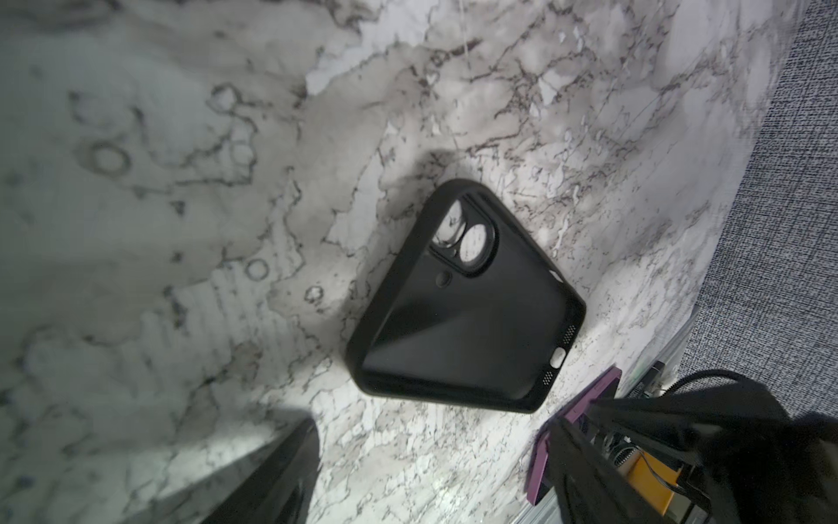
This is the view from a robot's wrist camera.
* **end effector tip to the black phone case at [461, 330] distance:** 1.7 in
